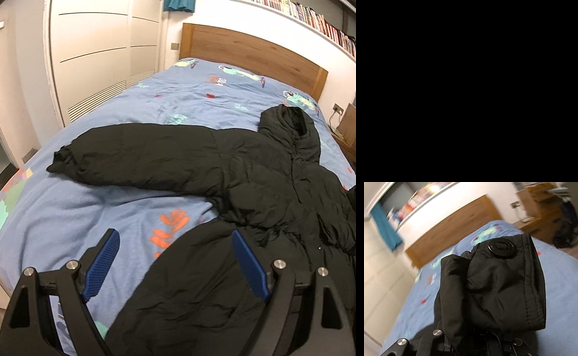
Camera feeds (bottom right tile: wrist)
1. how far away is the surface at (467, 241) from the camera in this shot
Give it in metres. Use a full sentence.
The surface at (467, 241) is at a depth of 1.30 m.
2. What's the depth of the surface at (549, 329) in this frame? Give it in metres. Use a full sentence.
In this image, the depth of the surface at (549, 329) is roughly 0.23 m.
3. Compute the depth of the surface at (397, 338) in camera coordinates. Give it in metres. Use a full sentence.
As far as I can tell, the surface at (397, 338) is 0.53 m from the camera.
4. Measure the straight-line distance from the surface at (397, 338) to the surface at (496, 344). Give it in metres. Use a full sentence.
The Euclidean distance from the surface at (397, 338) to the surface at (496, 344) measures 0.79 m.
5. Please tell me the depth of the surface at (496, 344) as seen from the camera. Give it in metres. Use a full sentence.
The surface at (496, 344) lies at roughly 0.07 m from the camera.
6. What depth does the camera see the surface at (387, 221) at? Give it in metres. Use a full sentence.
The camera is separated from the surface at (387, 221) by 1.43 m.
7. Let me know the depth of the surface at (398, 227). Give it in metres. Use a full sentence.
Measured from the camera, the surface at (398, 227) is 1.53 m away.
